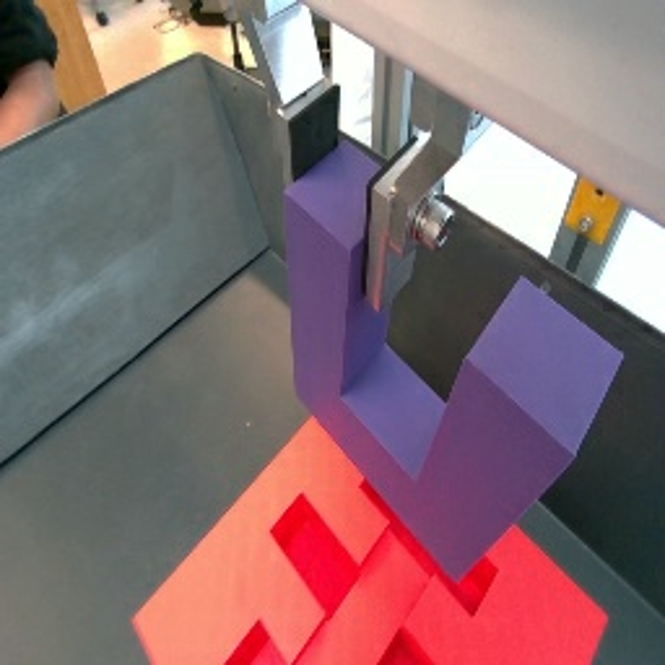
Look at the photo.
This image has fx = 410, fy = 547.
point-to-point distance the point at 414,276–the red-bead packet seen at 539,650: No red-bead packet in this image.
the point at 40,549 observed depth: 36.3 centimetres.
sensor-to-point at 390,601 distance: 28.9 centimetres.
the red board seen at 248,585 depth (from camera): 29.0 centimetres.
